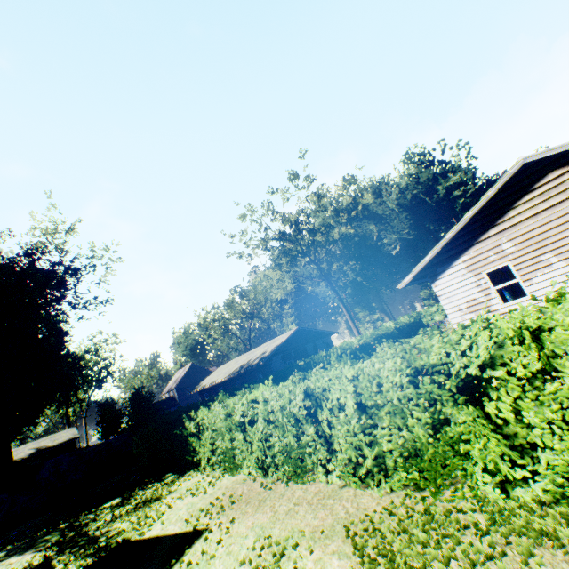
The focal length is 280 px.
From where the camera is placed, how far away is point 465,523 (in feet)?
12.7

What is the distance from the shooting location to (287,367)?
22906 mm

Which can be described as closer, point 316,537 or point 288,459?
point 316,537

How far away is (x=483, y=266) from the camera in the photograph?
12.0 m

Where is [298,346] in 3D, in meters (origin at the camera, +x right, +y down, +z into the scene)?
(1.58, 7.07, 32.56)

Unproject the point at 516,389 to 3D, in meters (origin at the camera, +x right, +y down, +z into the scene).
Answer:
(3.07, 1.40, 3.78)

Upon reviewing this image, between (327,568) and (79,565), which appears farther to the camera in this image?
(79,565)

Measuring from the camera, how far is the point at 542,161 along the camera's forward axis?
405 inches

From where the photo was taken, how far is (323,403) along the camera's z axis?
6449 millimetres

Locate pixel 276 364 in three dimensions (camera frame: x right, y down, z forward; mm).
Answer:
(-792, 8431, 29812)

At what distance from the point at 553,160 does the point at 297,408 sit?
1224 centimetres

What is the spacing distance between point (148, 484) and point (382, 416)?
481 inches

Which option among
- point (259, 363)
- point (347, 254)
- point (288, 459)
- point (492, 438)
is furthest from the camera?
point (347, 254)

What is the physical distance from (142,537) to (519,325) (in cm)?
1001

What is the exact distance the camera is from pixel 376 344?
31.4m

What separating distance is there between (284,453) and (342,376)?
10.2 feet

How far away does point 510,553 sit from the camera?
320 centimetres

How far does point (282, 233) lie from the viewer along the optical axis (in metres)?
36.3

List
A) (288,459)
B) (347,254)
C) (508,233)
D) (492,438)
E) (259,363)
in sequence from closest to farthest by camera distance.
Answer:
(492,438)
(288,459)
(508,233)
(259,363)
(347,254)

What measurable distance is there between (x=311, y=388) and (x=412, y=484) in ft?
8.69

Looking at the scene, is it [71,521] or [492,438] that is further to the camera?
[71,521]

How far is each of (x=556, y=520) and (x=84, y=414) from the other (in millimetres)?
81533

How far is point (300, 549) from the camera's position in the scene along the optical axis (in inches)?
183
